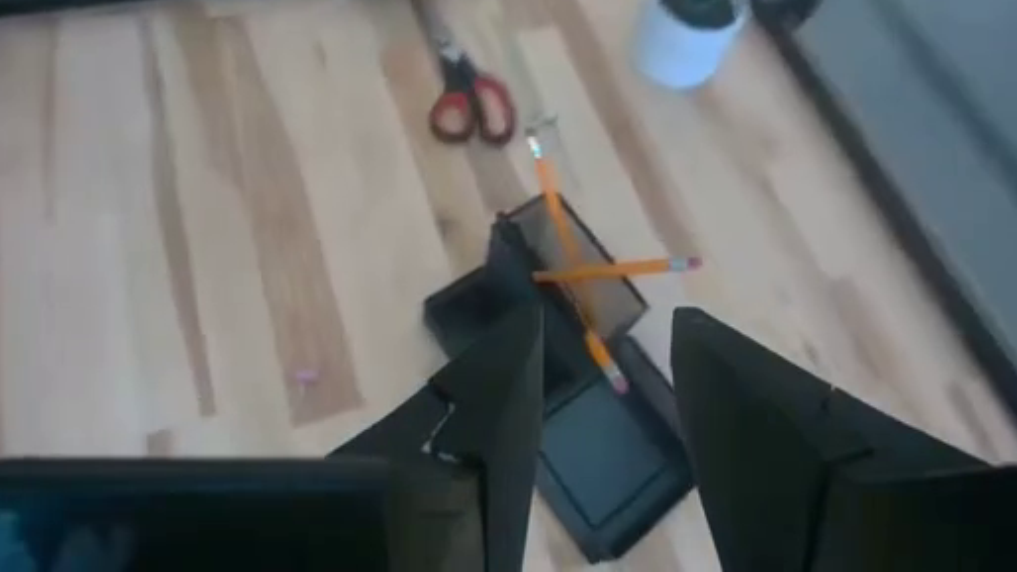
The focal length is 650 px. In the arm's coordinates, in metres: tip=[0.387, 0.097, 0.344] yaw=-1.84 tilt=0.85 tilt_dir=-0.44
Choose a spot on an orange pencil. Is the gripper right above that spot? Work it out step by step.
Orange pencil: pixel (606, 272)
Where the gripper would land: (462, 491)
Error right in the image: about 0.077 m
Error up in the image: about 0.123 m
Image right, in the arm's axes = (cos(yaw), sin(yaw)) = (cos(-1.84), sin(-1.84)) = (-0.266, -0.964)
Image up, in the arm's axes = (-sin(yaw), cos(yaw)) = (0.964, -0.266)
Move = error right * image right + error up * image up = 0.077 * (-0.266, -0.964) + 0.123 * (0.964, -0.266) = (0.098, -0.107) m
Goal = tip + move = (0.387, 0.097) + (0.098, -0.107) = (0.485, -0.010) m
Distance to move = sqrt(0.098^2 + (-0.107)^2) = 0.145 m
Lined up (within 0.02 m)? 0.145 >= 0.02, so no
